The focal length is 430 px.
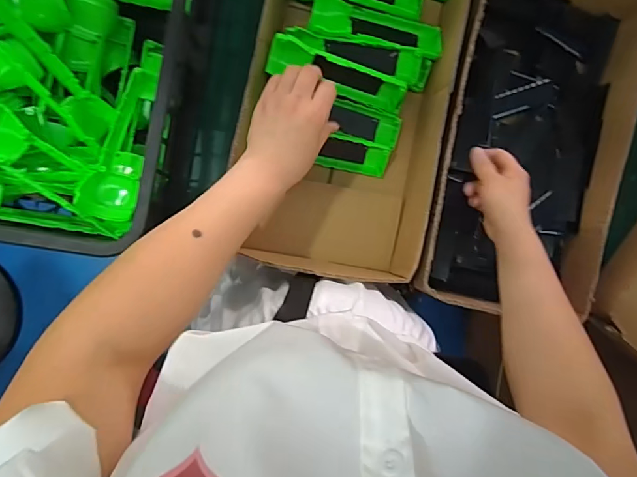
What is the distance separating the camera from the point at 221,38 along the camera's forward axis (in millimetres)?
537

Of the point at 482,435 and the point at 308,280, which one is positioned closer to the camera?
the point at 482,435

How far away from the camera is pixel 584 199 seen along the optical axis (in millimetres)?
550

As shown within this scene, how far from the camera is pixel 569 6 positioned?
0.547 metres

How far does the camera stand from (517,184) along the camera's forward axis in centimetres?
47.4

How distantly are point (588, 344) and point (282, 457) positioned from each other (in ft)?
0.972

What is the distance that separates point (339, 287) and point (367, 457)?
0.236 m

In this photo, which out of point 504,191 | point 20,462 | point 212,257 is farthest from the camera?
point 504,191

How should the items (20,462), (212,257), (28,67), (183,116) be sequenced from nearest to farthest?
(20,462) < (212,257) < (28,67) < (183,116)

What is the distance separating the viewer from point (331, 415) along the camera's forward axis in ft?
0.739

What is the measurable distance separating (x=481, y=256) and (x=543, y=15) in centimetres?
32.9

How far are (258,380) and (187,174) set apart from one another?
14.07 inches

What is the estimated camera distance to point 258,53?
48.8 centimetres

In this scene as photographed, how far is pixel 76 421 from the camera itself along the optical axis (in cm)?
22.4

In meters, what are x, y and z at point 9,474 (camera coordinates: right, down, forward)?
(-0.128, 0.098, 0.189)

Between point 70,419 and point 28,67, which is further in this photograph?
point 28,67

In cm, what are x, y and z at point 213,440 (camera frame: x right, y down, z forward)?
(-4.9, 9.4, 20.8)

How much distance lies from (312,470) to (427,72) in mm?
492

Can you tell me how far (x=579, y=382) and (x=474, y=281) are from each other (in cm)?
32.9

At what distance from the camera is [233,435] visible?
21.1cm

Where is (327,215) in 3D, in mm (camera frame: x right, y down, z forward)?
(13, -30, 549)

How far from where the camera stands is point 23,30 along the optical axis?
0.415 metres

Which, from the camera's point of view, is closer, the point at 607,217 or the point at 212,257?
the point at 212,257
